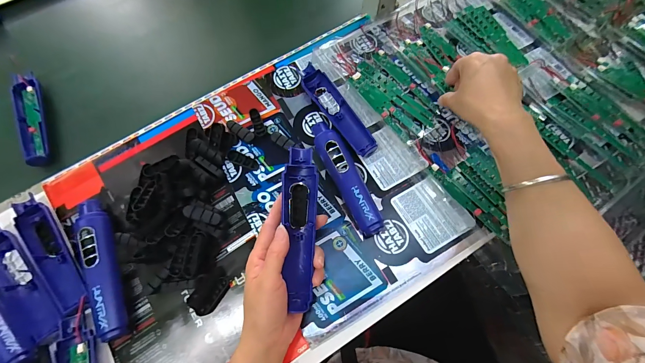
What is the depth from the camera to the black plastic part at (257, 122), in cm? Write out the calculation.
Opposite edges: (250, 109), (263, 135)
Physical size across the view ≈ 4.3 cm
Apparent size = √((263 − 250)² + (135 − 109)²) = 29 px
Focal length ≈ 280 px
Distance from the camera = focal length × physical size ÷ apparent size = 280 × 4.3 ÷ 29 = 41.5 cm
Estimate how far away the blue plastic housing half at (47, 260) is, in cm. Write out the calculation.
Opposite edges: (19, 202), (78, 304)
Physical size across the view ≈ 14.7 cm
Apparent size = √((78 − 19)² + (304 − 202)²) = 118 px
Distance from the camera = focal length × physical size ÷ apparent size = 280 × 14.7 ÷ 118 = 34.9 cm
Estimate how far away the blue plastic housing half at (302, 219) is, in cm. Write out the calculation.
Opposite edges: (300, 147), (299, 313)
Physical size across the view ≈ 18.2 cm
Apparent size = √((300 − 299)² + (313 − 147)²) = 166 px
Distance from the camera = focal length × physical size ÷ apparent size = 280 × 18.2 ÷ 166 = 30.7 cm
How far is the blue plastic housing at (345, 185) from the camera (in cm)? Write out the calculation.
Opposite edges: (318, 123), (377, 233)
Physical size across the view ≈ 16.8 cm
Apparent size = √((377 − 318)² + (233 − 123)²) = 125 px
Distance from the camera = focal length × physical size ÷ apparent size = 280 × 16.8 ÷ 125 = 37.6 cm
